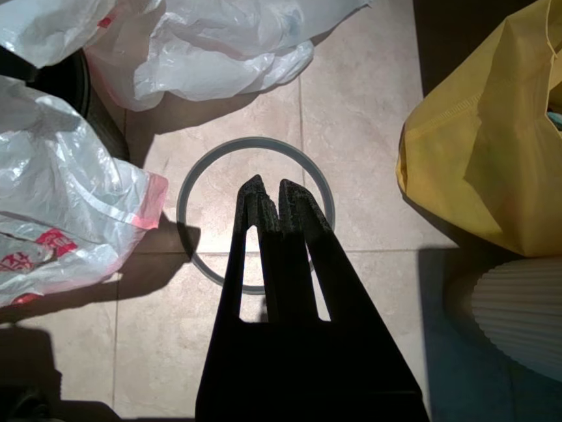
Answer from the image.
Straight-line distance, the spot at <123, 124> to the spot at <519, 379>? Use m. 0.701
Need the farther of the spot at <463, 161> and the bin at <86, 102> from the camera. spot at <463, 161>
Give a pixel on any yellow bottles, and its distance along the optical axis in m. Not in this picture.
